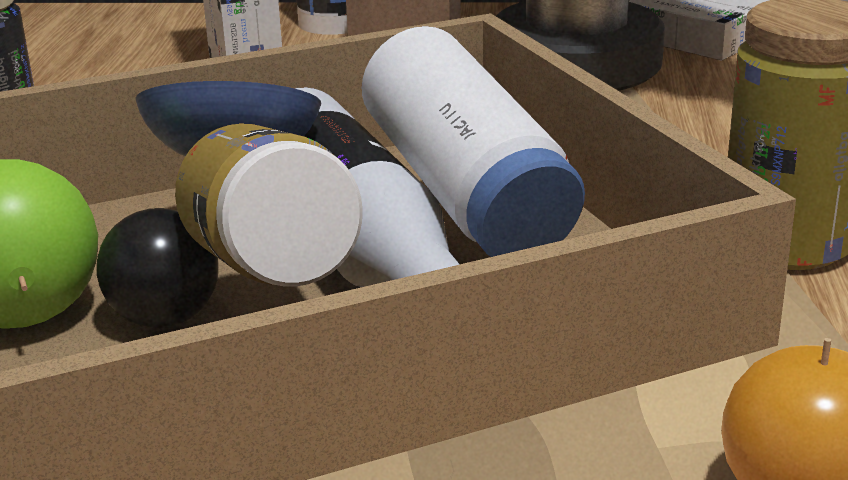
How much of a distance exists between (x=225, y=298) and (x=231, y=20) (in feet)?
0.910

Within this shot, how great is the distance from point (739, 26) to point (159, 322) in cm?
53.1

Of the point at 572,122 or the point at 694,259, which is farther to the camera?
the point at 572,122

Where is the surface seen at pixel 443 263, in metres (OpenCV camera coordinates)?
(0.009, 0.010, 0.558)

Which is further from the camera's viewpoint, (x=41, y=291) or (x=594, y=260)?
(x=41, y=291)

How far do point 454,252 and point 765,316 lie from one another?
0.169 metres

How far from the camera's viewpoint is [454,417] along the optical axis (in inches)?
20.42

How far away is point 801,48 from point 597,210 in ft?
0.496

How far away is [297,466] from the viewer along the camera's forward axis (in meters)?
0.497

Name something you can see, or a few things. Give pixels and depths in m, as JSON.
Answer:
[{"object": "bowl", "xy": [222, 108], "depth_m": 0.599}]

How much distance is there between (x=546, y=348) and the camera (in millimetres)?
523

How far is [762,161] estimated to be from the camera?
61.8 cm

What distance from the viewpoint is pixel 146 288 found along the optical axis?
569 millimetres

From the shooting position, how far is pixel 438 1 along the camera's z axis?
881 millimetres

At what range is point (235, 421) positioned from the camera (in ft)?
1.560

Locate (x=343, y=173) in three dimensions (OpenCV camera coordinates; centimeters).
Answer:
(-3.3, -2.7, 50.9)

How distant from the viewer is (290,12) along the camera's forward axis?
1.055 metres

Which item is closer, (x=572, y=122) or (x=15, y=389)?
(x=15, y=389)
